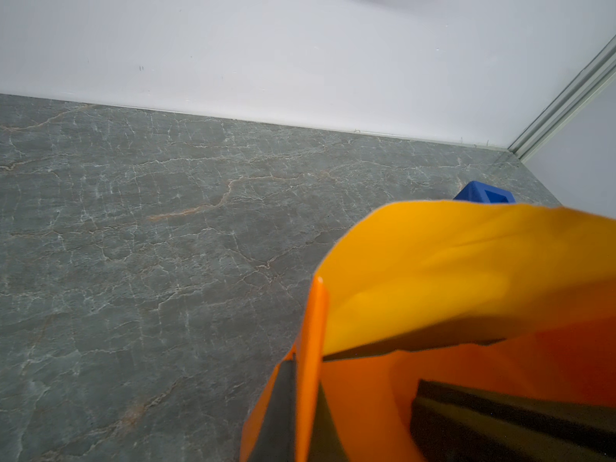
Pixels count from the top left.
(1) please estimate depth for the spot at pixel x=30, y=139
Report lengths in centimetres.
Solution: 28.4
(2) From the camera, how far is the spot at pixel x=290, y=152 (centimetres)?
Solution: 39.5
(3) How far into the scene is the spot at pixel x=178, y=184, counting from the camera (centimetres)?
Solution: 30.4
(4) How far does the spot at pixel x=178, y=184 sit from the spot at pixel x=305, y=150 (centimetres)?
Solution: 19.5
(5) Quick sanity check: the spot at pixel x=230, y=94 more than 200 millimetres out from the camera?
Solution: yes
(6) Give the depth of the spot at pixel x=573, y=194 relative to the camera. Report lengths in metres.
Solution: 0.549
